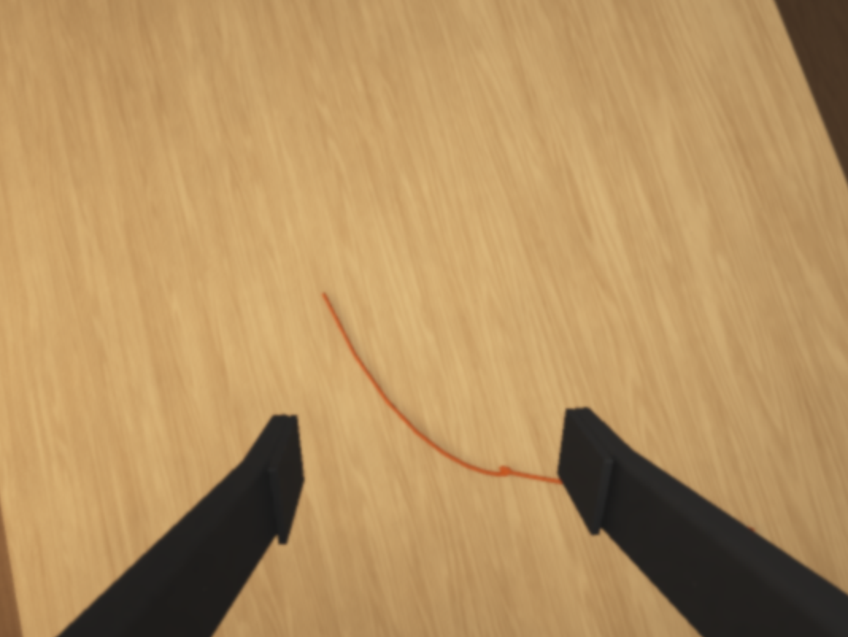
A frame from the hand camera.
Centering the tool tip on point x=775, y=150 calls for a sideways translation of 27.1 cm right.
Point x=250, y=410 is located 36.0 cm from the end effector's fingertips.
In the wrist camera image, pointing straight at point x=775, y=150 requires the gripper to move up.
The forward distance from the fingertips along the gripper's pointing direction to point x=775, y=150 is 24.3 cm.
